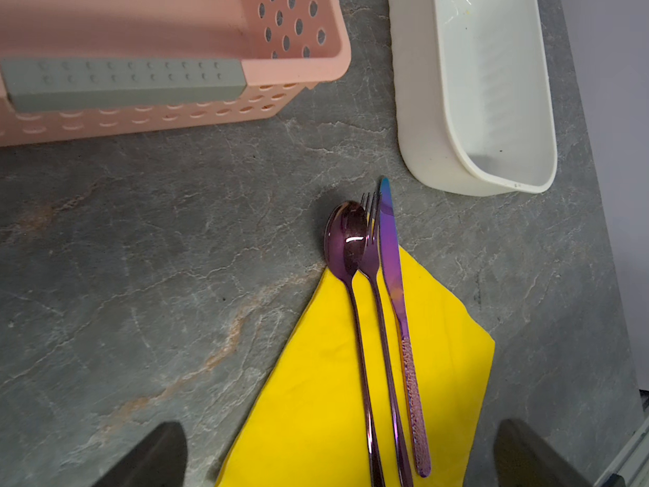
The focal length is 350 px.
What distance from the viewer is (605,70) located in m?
0.56

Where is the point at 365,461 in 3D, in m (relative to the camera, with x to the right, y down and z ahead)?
(0.030, 0.146, 0.255)

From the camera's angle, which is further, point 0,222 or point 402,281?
point 402,281

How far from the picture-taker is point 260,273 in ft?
0.77

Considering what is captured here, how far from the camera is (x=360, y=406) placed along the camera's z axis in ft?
0.85

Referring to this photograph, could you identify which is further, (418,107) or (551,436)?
(551,436)

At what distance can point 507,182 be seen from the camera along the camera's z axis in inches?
11.20

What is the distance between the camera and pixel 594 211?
20.87 inches

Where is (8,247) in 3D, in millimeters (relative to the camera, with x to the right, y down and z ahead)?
(-148, 2, 170)

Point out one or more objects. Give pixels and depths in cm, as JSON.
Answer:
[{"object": "fork", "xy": [369, 242], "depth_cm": 27.6}]

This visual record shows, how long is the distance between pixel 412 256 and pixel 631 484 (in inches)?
18.96

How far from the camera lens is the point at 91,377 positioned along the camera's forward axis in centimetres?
18.0

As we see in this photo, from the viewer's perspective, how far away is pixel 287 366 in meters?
0.23

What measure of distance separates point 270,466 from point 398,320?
0.13 meters

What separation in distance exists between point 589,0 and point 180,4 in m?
0.68

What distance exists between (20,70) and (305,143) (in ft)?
0.57

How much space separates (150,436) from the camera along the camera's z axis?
0.08 meters

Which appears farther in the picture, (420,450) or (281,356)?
(420,450)
